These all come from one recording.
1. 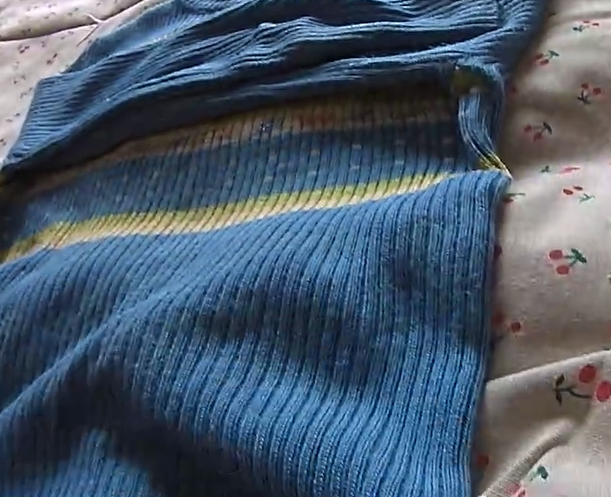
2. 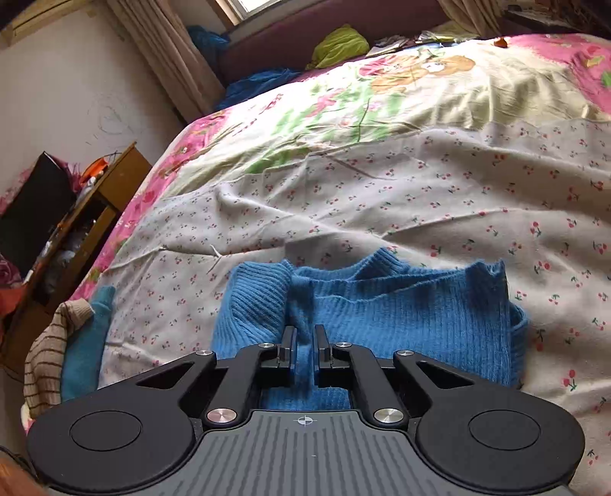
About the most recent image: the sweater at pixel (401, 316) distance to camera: 22.2 centimeters
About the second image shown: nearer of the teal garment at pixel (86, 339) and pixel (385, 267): Pixel (385, 267)
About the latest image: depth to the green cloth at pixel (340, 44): 129.5 centimeters
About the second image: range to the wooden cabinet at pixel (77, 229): 108.8 centimeters
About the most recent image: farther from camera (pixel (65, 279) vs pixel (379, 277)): Pixel (65, 279)
